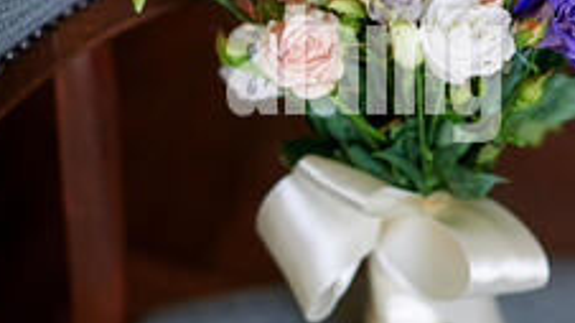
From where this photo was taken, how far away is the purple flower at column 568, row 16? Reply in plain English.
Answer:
It's 96.8 centimetres away.
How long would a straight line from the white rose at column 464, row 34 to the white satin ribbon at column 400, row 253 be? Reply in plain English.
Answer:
Roughly 24.0 centimetres.
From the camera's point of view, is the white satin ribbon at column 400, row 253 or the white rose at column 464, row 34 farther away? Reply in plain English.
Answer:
The white satin ribbon is further away.
